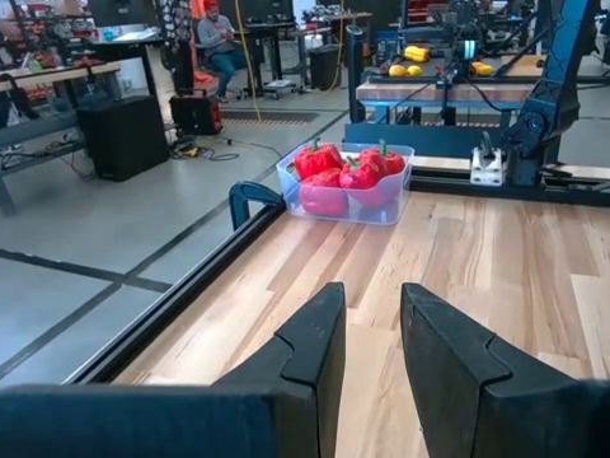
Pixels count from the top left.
Work out how far point 137,82 is from the camera's viewpoint. Give it in m.
roughly 3.80 metres
Work out how far point 74,270 is from the camera's viewpoint. Give it in m.
roughly 2.27 metres
Work out how far point 97,52 is from the camera's viewpoint. Give it in m.
roughly 3.59 metres
Work out how far point 123,26 is from the camera's viewpoint. Give it in m.
roughly 3.71 metres
Work out how far point 323,177 is from the camera's viewpoint. Give it in m.
roughly 0.62 metres
